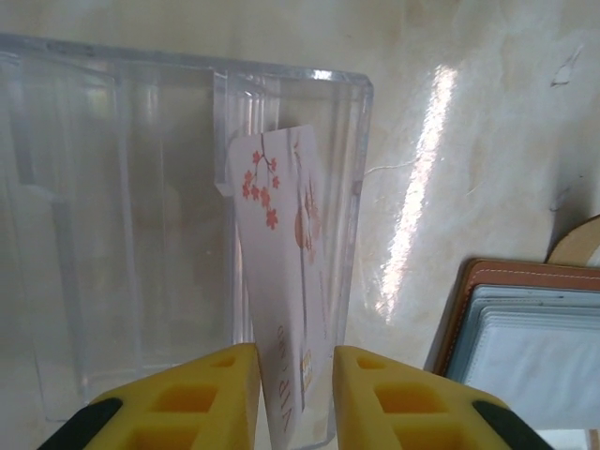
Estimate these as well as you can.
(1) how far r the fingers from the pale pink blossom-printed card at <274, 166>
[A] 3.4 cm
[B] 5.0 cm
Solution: [B] 5.0 cm
